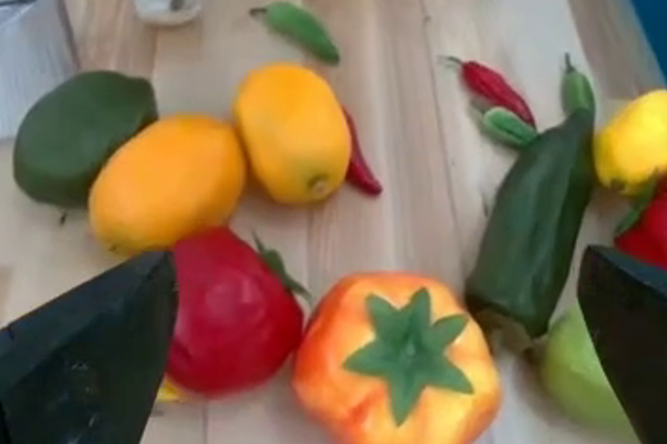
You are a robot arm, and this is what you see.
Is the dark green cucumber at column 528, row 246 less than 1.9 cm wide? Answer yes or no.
No.
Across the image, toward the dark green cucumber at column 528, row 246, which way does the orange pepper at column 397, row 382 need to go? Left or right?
Right.
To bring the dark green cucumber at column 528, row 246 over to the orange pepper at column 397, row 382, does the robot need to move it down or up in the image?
Down.
